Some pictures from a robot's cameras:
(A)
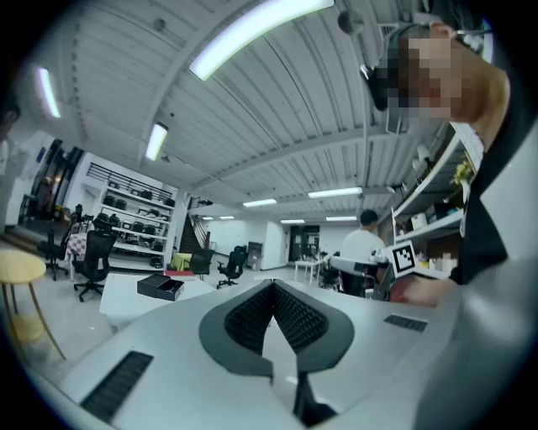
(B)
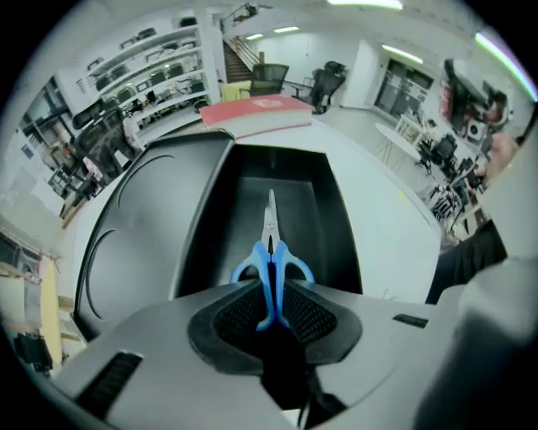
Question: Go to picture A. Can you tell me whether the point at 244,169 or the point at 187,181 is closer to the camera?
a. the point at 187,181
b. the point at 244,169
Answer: b.

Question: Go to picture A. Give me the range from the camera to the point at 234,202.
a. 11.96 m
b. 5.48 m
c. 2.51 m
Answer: b.

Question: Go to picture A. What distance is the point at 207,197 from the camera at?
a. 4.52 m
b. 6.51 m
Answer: a.

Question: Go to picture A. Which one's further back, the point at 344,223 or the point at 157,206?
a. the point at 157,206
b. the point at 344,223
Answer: b.

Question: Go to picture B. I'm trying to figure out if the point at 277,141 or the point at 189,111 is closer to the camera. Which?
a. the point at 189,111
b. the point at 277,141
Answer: b.

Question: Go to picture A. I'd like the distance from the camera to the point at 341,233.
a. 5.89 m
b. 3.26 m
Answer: a.

